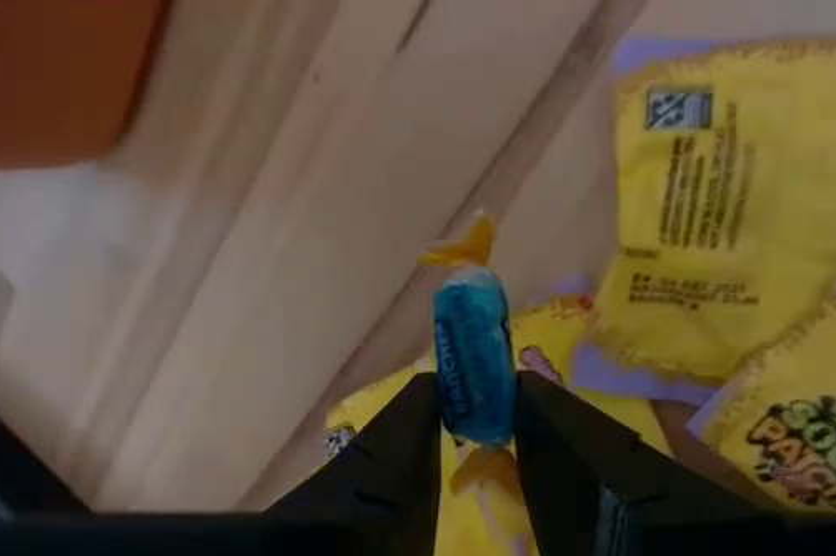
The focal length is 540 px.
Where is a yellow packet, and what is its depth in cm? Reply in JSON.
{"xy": [780, 135], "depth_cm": 10.4}
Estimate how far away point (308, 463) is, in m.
0.17
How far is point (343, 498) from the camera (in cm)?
6.0
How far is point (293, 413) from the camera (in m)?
0.16
